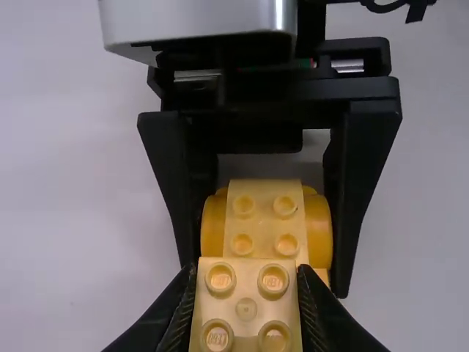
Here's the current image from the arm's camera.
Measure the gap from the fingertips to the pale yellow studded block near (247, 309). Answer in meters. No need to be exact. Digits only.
0.01
